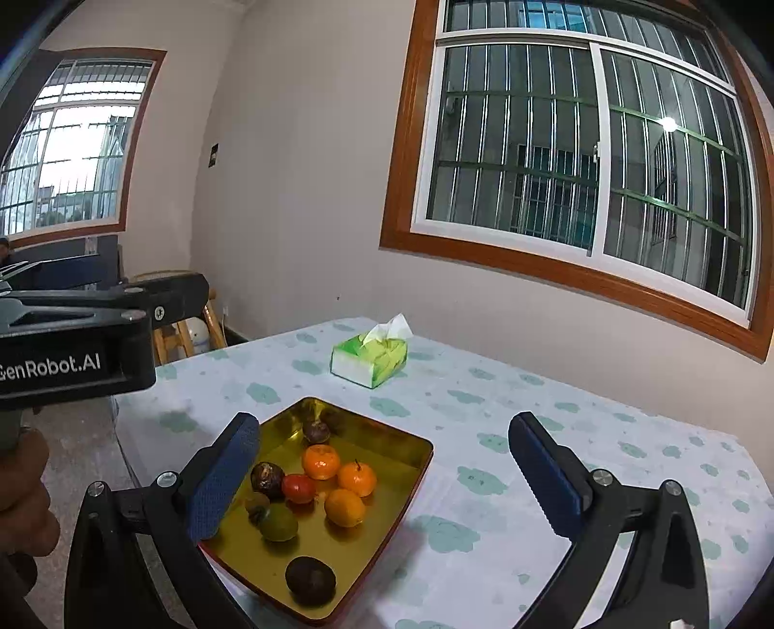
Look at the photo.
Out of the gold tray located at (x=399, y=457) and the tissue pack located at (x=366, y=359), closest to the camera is the gold tray.
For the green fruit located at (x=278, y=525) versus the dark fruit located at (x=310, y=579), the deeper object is the green fruit.
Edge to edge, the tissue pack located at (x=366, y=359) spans ten centimetres.
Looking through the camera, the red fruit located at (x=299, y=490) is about twenty-five centimetres away.
